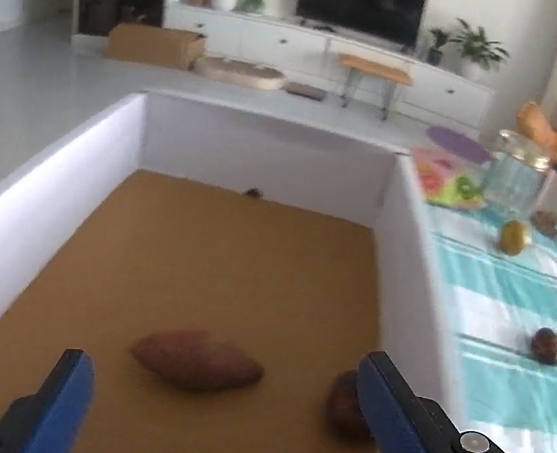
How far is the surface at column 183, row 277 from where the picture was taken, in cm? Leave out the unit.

34.0

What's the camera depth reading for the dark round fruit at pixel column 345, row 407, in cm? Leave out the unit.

24.3

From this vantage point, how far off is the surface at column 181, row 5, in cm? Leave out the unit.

262.4

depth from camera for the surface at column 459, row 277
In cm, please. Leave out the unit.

44.6

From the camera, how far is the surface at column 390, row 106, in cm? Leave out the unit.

272.1

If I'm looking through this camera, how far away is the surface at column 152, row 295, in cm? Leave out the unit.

31.6

